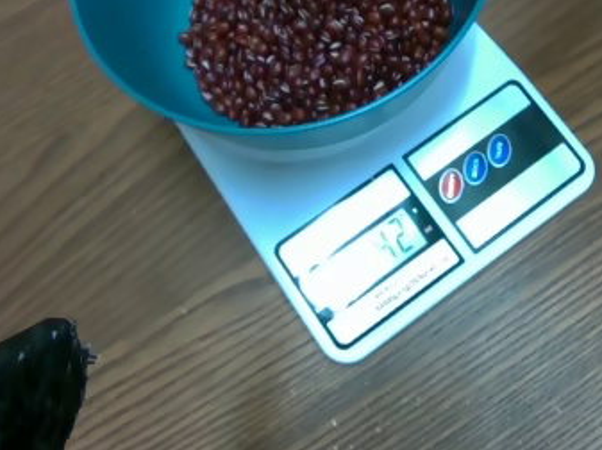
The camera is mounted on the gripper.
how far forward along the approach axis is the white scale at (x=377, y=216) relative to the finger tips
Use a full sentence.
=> In the gripper's forward direction, the gap from the tips to the white scale measures 0.155 m.
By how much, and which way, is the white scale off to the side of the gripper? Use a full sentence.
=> Seen from the wrist camera, the white scale is offset from the fingertips by 0.006 m to the right.
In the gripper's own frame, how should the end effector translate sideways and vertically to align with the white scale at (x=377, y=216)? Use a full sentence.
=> Aligning the claw with the white scale at (x=377, y=216) in gripper coordinates takes 0.006 m to the right and 0.073 m down.
